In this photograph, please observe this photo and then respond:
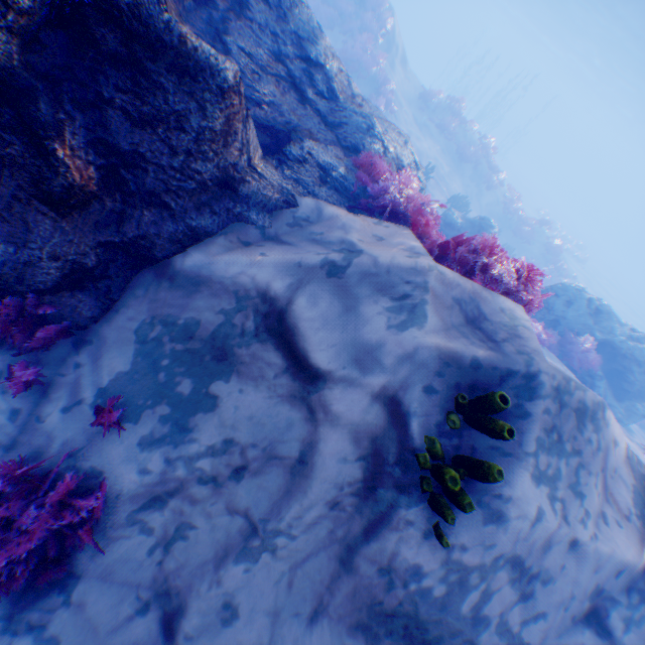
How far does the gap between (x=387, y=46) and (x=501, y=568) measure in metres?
24.9

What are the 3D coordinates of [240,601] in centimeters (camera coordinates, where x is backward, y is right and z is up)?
(-281, -72, -243)

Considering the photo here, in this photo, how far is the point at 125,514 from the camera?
9.75ft

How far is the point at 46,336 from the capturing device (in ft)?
10.7

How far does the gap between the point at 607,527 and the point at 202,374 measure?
4.18 m

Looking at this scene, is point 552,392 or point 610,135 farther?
point 610,135

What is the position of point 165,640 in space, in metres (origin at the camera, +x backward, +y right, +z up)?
(-2.76, -1.34, -2.72)

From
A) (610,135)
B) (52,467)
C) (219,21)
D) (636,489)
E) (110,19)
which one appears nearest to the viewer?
(110,19)

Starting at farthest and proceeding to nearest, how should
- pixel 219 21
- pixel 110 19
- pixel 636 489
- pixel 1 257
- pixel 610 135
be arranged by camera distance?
1. pixel 610 135
2. pixel 219 21
3. pixel 636 489
4. pixel 1 257
5. pixel 110 19

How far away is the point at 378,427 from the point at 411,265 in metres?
1.67

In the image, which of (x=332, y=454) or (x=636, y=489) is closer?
(x=332, y=454)

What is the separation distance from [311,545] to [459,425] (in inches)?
65.0

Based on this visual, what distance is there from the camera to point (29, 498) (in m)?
2.73

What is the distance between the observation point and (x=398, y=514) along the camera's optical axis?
110 inches

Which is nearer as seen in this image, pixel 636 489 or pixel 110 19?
pixel 110 19

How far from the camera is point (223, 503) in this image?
294 centimetres

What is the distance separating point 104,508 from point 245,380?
164 centimetres

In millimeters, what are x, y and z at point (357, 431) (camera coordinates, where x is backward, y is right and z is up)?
(-2936, 316, -995)

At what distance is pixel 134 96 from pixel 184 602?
4502mm

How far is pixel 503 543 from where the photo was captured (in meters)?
2.71

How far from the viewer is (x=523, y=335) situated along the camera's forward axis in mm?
3297

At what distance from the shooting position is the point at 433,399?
117 inches

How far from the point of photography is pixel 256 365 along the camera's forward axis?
3.18m
